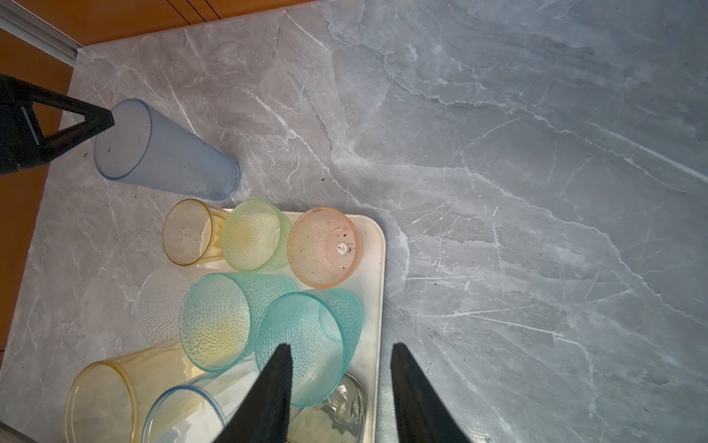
Would you say the dimpled teal tumbler at (293, 322) is left or right of the gripper? Tell me briefly. Hmm, left.
How much should the claw move across and up or down to aim at the tall smoke-grey faceted tumbler at (148, 153)? I need it in mm. Answer in a sentence. Move the gripper 189 mm to the left and 28 mm up.
Does the TCP fall short of the dimpled teal tumbler at (293, 322) after 40 mm along its heading? (Y/N) Y.
Project the fingertip-to-tall smoke-grey faceted tumbler at (148, 153) vector onto the approach axis: how long is it? I need it in mm. Tell me briefly. Approx. 183 mm.
